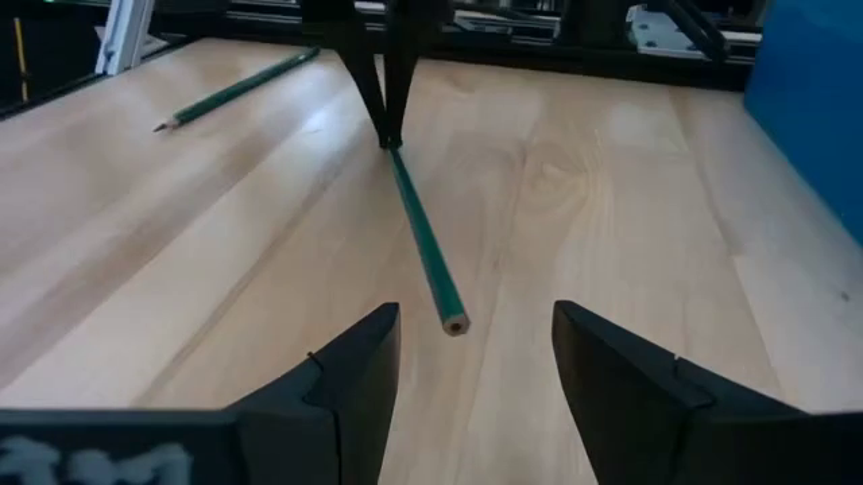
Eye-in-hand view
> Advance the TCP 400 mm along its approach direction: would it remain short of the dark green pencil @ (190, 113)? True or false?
false
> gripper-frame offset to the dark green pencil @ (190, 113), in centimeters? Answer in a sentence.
The hand-frame displacement from the fingertips to the dark green pencil @ (190, 113) is 16.4 cm to the left, 3.7 cm up and 18.9 cm forward.
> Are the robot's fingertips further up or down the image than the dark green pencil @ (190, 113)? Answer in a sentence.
The robot's fingertips are further down in the image.
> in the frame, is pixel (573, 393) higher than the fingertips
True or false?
False.
